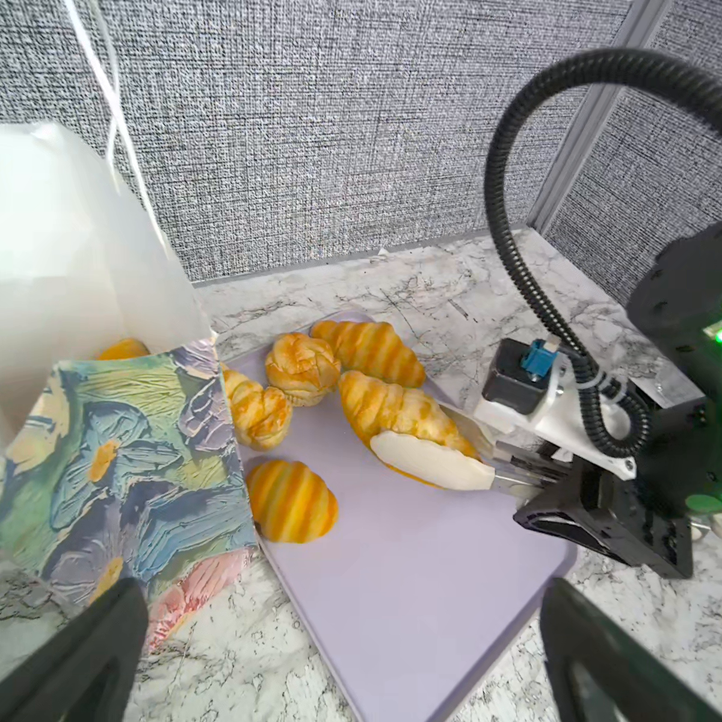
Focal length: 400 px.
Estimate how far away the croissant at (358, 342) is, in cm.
49.6
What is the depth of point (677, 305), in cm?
16.7
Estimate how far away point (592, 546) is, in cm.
27.0
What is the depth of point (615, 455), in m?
0.22
